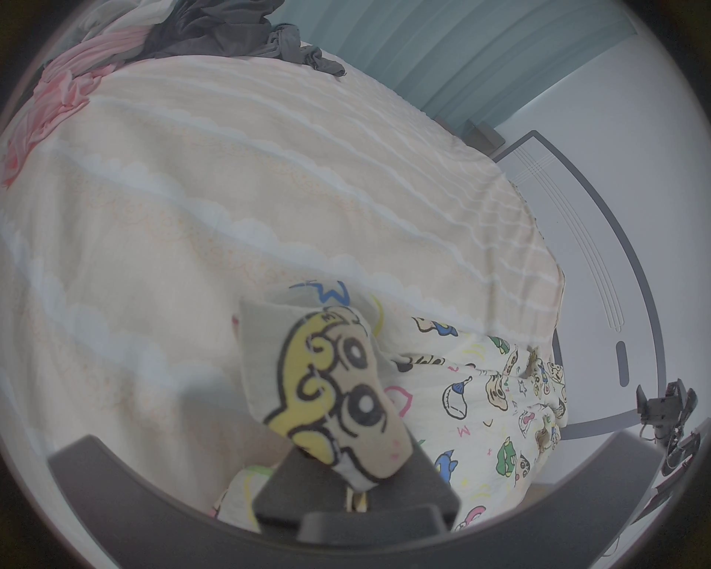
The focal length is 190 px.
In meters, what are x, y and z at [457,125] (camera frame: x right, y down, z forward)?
(0.755, -1.168, 1.046)

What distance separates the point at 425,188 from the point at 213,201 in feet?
0.814

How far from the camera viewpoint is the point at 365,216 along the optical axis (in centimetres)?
14.5

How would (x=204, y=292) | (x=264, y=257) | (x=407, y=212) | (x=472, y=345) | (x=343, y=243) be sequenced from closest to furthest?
(x=204, y=292) < (x=264, y=257) < (x=343, y=243) < (x=472, y=345) < (x=407, y=212)

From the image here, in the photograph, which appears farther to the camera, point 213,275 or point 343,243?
point 343,243

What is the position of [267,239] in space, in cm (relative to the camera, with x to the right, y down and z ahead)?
(-4.6, -2.4, 9.6)

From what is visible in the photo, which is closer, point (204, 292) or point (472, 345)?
point (204, 292)

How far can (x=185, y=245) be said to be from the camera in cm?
7.1

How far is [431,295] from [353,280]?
0.075m

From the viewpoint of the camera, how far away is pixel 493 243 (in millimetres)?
309

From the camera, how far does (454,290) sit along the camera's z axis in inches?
7.05

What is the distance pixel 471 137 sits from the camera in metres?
0.994

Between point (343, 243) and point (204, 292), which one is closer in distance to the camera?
point (204, 292)

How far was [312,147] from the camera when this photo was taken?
14.5 cm

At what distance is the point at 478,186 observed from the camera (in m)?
0.425

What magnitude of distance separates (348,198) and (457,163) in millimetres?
484

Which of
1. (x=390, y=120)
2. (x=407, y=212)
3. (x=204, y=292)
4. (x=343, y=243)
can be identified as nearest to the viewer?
(x=204, y=292)

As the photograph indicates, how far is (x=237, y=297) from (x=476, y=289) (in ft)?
0.784

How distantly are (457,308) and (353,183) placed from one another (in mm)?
150

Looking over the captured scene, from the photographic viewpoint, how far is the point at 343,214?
0.438 ft

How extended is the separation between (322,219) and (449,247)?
0.155m

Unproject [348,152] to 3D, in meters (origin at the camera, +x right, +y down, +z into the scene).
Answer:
(-0.006, -0.136, 0.173)

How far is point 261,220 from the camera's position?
0.097m
